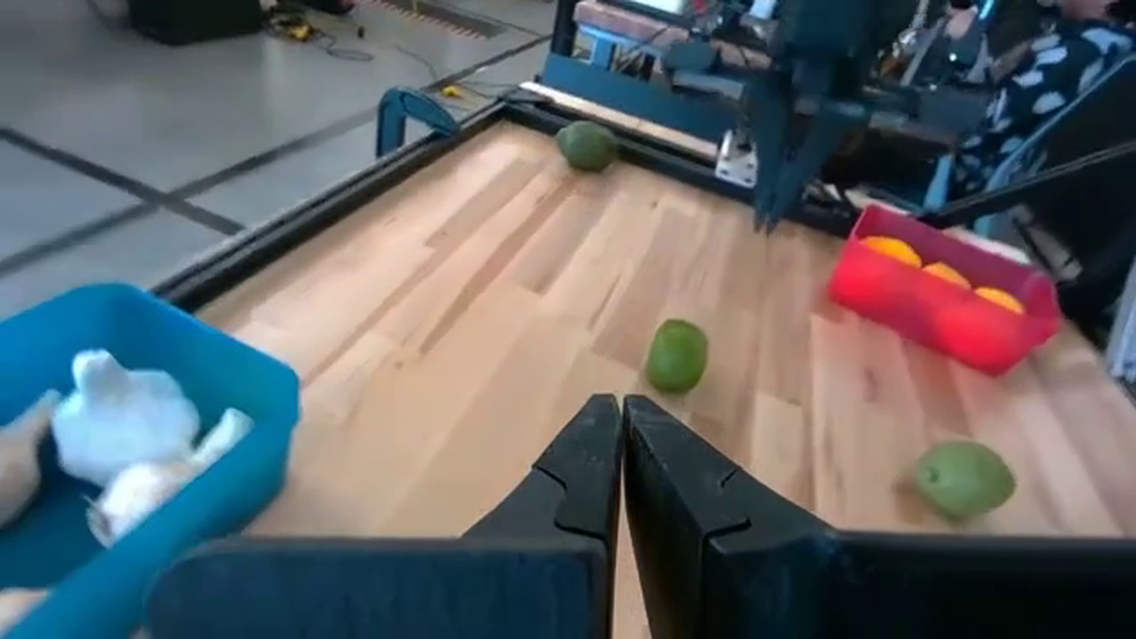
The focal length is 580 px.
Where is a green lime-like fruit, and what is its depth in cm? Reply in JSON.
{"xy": [964, 476], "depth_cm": 35.6}
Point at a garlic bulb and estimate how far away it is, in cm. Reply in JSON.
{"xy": [144, 487], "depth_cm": 22.5}
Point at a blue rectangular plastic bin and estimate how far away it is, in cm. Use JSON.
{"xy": [109, 316], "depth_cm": 27.9}
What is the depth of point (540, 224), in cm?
55.2
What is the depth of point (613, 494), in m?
0.067
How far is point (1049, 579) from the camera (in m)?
0.035
